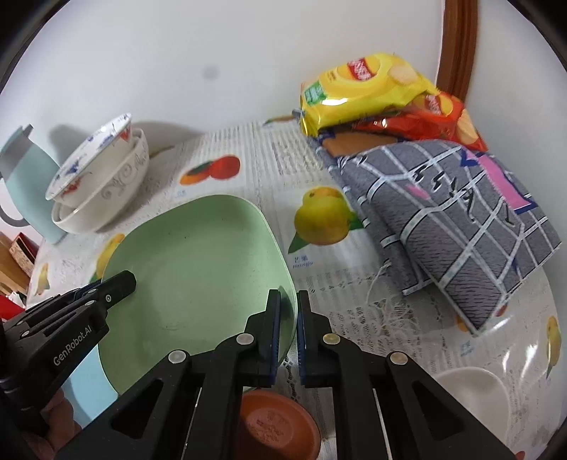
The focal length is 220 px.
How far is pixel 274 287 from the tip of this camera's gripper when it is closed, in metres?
0.012

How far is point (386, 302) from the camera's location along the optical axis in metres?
0.153

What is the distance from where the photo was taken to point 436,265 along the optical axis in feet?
0.379

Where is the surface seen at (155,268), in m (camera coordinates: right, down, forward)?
(-0.110, 0.022, 0.156)

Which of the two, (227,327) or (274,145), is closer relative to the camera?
(227,327)

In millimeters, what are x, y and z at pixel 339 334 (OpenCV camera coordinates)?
(37, 67, 145)

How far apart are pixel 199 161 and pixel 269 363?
0.950 feet

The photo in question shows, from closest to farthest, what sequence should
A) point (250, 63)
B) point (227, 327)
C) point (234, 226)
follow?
point (227, 327) → point (234, 226) → point (250, 63)

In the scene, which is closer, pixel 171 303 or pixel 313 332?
pixel 313 332

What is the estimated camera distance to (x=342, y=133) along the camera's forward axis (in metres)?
0.262

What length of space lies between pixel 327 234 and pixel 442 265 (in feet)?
0.343

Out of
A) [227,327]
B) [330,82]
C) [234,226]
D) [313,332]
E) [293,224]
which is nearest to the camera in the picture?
[313,332]

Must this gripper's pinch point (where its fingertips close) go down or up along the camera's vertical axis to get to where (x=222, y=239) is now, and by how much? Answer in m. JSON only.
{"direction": "up", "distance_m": 0.038}

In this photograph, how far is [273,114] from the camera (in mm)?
336

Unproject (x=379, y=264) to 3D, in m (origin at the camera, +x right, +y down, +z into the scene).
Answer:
(0.077, 0.020, 0.173)

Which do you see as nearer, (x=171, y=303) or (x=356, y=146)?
(x=171, y=303)

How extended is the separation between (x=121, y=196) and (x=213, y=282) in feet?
0.605

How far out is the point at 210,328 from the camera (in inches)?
5.28

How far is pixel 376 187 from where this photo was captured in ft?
0.515

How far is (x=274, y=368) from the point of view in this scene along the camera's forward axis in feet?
0.224

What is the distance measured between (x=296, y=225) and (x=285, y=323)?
0.107 meters

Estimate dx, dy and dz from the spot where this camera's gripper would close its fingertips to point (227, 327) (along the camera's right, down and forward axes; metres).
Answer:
(-0.041, 0.021, 0.004)

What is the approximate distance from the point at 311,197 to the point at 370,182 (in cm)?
6.4

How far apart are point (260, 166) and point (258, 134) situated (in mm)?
82

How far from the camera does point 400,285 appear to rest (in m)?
0.147

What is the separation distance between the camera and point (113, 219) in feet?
0.749

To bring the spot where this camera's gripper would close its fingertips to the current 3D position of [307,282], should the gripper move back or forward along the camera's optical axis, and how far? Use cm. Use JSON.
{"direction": "forward", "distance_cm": 4.3}
